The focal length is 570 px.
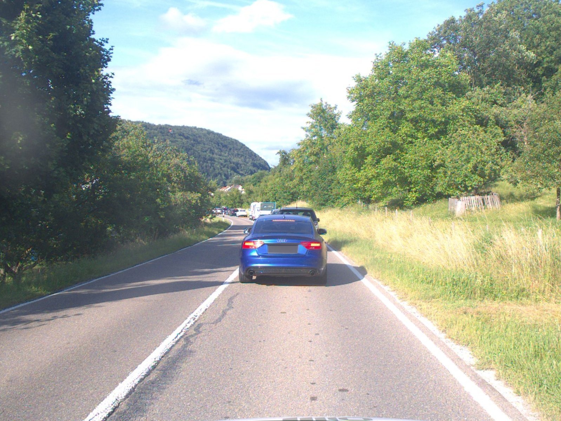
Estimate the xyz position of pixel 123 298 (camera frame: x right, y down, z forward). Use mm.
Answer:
(-2631, 1406, 9584)

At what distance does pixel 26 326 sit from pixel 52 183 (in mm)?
5177

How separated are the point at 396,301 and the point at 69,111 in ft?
27.1

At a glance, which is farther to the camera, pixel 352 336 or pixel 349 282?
pixel 349 282

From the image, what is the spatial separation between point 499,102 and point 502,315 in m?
44.5

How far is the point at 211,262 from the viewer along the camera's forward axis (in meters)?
16.3

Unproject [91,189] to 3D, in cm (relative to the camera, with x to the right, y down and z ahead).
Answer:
(-617, -64, 1872)

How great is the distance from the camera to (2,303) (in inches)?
342

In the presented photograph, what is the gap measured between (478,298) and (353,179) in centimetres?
3566

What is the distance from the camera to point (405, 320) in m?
7.78

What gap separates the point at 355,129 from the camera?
130 ft

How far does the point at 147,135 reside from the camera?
142 feet

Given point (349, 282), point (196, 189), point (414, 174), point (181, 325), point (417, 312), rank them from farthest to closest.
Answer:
point (196, 189)
point (414, 174)
point (349, 282)
point (417, 312)
point (181, 325)

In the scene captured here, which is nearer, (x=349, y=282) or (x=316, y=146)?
(x=349, y=282)

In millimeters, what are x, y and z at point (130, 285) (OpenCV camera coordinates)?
(-2956, 1412, 11247)

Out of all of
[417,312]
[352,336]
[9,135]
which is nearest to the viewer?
[352,336]

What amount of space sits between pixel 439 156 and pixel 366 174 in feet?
27.7

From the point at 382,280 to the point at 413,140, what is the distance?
28.3m

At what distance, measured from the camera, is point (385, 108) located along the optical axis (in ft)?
128

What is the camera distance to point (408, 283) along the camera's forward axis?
36.0 ft

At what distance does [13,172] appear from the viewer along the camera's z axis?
1081 cm

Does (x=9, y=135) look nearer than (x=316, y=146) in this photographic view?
Yes

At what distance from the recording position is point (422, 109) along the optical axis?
38.2 m
